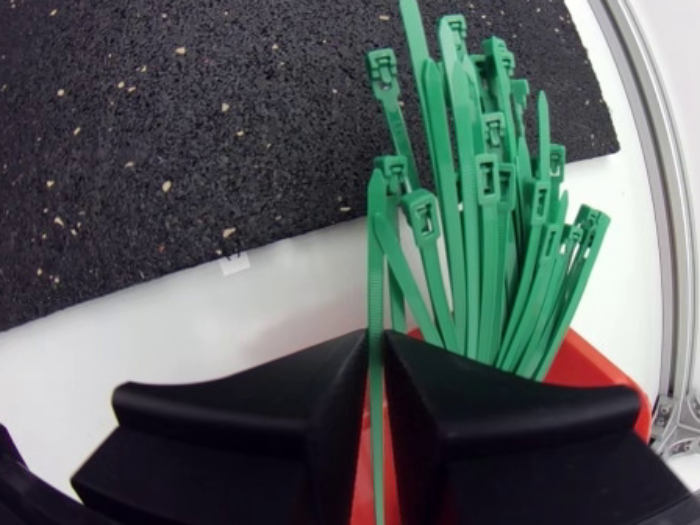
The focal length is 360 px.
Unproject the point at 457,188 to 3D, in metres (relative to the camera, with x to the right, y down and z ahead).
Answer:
(0.031, -0.021, 0.097)

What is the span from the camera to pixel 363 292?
18.6cm

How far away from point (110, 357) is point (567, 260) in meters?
0.220

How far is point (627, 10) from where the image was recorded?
21.4 centimetres

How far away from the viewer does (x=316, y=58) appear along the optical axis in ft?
0.534

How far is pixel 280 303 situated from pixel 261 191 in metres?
0.056

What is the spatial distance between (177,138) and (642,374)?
46.5 cm

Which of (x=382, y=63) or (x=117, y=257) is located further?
(x=117, y=257)

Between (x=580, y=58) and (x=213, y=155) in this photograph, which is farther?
(x=580, y=58)

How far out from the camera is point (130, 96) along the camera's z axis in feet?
0.455

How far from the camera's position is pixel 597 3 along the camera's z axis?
0.236m

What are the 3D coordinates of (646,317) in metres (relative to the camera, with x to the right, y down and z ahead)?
(0.307, 0.064, 0.273)

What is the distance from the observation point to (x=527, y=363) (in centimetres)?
12.6

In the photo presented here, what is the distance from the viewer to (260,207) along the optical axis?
0.161 metres

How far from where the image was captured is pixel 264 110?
159 millimetres

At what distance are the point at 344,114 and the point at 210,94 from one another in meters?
0.069

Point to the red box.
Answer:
(592, 382)

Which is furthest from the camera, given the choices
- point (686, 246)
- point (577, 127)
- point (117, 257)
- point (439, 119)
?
point (686, 246)
